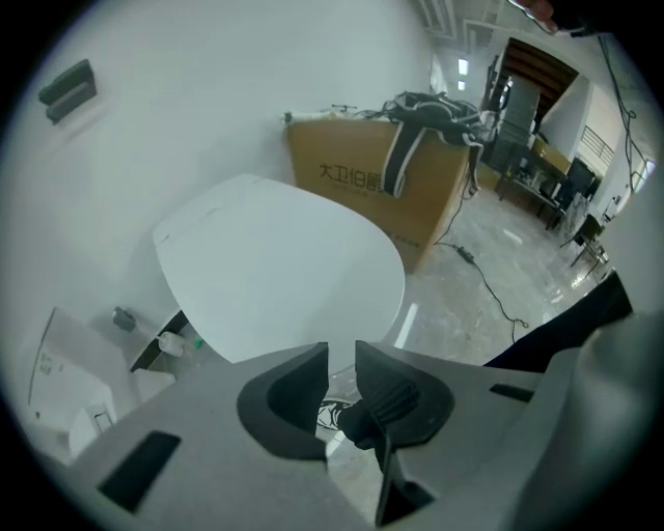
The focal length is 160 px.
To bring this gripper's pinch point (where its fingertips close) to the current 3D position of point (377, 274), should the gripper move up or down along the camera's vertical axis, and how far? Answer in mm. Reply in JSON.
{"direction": "up", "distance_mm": 40}

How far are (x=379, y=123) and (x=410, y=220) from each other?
39.0 centimetres

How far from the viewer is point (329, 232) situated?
11.02 inches

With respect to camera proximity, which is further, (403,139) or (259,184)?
(259,184)

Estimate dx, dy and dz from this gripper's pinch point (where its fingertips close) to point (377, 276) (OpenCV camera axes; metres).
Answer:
(0.052, -0.037, 0.124)

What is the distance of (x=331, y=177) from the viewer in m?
0.697

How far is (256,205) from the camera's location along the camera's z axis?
1.164 ft

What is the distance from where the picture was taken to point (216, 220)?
321 millimetres

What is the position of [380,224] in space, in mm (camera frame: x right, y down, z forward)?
(203, -197, 723)

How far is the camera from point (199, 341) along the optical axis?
1.787 feet

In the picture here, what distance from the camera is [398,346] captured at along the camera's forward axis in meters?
0.587

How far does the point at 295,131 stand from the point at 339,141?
26.9 centimetres

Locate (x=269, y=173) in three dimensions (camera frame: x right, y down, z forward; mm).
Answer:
(-352, -474, 701)

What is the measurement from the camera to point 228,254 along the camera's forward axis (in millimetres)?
254

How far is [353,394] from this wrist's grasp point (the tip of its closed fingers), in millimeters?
550

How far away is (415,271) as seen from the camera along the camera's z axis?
789 millimetres

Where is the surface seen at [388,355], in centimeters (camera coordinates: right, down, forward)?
(3.1, 5.4, 8.5)

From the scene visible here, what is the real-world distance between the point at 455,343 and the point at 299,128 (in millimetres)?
1234

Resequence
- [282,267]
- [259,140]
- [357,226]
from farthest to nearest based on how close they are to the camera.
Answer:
[259,140]
[357,226]
[282,267]

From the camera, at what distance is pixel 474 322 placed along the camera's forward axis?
24.32 inches

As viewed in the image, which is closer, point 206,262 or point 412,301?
point 206,262

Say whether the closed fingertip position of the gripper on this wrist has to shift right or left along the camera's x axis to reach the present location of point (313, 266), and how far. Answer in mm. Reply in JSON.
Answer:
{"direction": "left", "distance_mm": 45}

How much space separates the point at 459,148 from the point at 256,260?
61.7 cm

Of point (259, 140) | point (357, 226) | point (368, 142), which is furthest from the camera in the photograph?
point (259, 140)

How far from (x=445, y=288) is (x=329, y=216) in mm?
767

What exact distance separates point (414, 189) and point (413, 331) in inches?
23.07

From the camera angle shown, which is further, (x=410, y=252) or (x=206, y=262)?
(x=410, y=252)
